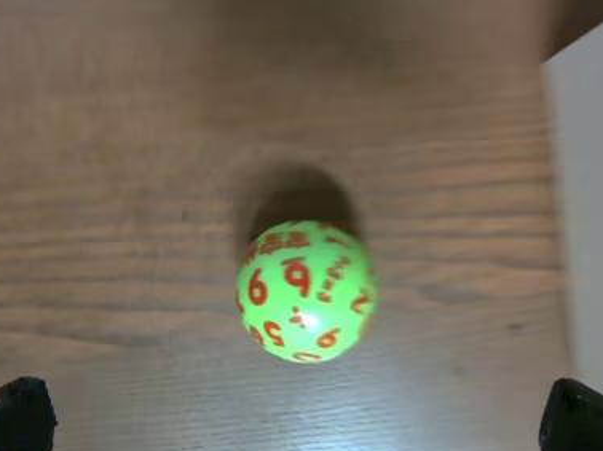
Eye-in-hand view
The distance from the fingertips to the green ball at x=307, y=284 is 12.3 centimeters.
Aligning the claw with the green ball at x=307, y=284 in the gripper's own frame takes 0.9 centimeters right and 4.6 centimeters down.
